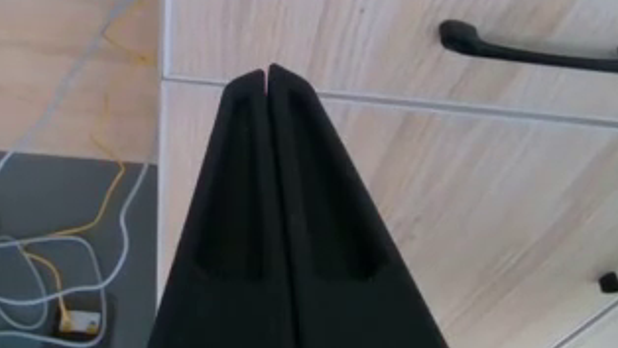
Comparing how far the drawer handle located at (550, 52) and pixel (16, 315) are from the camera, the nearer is the drawer handle located at (550, 52).
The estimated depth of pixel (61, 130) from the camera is 116 cm.
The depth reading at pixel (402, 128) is 44 cm.
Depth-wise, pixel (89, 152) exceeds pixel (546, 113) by 79 cm.
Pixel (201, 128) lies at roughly 43 cm from the camera.
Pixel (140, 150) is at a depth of 122 cm.
